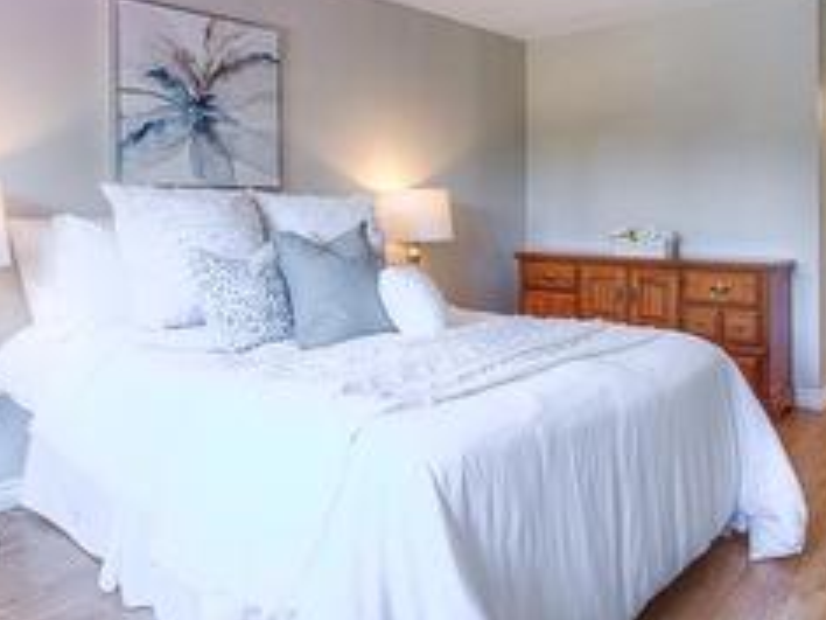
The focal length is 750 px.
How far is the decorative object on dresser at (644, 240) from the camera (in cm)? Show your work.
Edges: (609, 242), (678, 242)
True size ≈ 40.9 cm
Size in pixels = 678 - 609 = 69 px
Distance = focal length · true size / size in pixels = 750 · 40.9 / 69 = 444.6 cm
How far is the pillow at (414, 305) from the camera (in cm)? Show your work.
Edges: (412, 264), (412, 338)
True size ≈ 24.9 cm
Size in pixels = 338 - 264 = 74 px
Distance = focal length · true size / size in pixels = 750 · 24.9 / 74 = 252.4 cm
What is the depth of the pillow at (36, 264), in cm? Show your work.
Edges: (29, 217), (38, 325)
True size ≈ 38.2 cm
Size in pixels = √((38 - 29)² + (325 - 217)²) = 108 px
Distance = focal length · true size / size in pixels = 750 · 38.2 / 108 = 265.3 cm
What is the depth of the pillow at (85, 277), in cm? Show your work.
Edges: (81, 216), (94, 325)
True size ≈ 38.4 cm
Size in pixels = √((94 - 81)² + (325 - 216)²) = 110 px
Distance = focal length · true size / size in pixels = 750 · 38.4 / 110 = 261.8 cm
